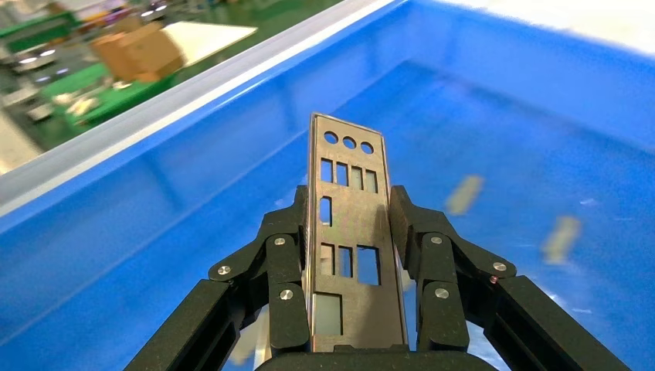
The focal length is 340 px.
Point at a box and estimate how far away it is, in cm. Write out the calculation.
Location: (140, 54)
Edges: (106, 64), (176, 45)
Apparent span = √((176 - 106)² + (64 - 45)²) = 73 px
True span ≈ 33.1 cm
Distance from the camera = focal length × true span / apparent span = 340 × 33.1 / 73 = 154.2 cm
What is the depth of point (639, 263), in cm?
21.7
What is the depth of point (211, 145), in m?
0.251
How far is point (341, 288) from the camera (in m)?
0.132
